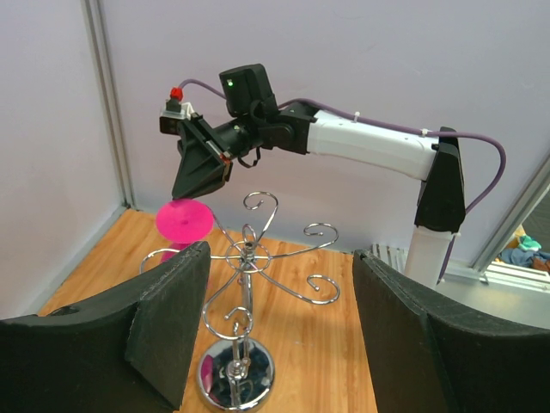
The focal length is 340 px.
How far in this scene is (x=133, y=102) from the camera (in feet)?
2.687

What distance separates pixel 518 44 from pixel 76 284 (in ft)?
3.334

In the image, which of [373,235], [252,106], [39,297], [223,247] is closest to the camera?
[252,106]

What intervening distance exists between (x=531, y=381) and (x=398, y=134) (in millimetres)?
456

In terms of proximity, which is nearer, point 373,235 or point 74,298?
point 74,298

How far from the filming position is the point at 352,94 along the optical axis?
28.25 inches

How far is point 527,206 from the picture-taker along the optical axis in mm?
766

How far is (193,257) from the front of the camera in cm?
12.4

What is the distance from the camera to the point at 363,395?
626 mm

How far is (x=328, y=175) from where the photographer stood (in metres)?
0.852

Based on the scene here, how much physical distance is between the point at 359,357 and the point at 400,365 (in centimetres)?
66.7

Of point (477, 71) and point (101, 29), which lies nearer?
point (477, 71)

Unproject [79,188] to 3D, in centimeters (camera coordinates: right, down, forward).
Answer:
(-47.2, -4.9, 78.2)

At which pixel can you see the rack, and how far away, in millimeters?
(247,259), 430 millimeters

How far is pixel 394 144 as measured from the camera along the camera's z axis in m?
0.462

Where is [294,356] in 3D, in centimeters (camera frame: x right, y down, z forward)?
(2.8, 29.4, 67.0)

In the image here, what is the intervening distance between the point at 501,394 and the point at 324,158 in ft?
2.604

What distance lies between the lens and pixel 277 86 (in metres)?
0.737
